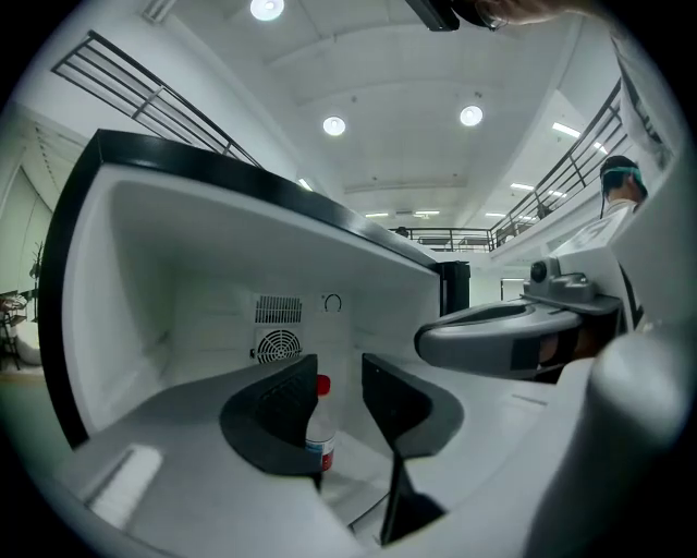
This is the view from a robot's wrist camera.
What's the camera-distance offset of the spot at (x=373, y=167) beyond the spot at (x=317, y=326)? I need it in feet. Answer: Around 16.2 ft deeper.
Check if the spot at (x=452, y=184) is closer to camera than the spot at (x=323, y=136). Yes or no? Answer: No
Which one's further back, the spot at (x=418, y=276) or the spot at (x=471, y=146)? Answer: It's the spot at (x=471, y=146).
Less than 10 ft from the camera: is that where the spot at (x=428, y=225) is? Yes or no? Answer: No
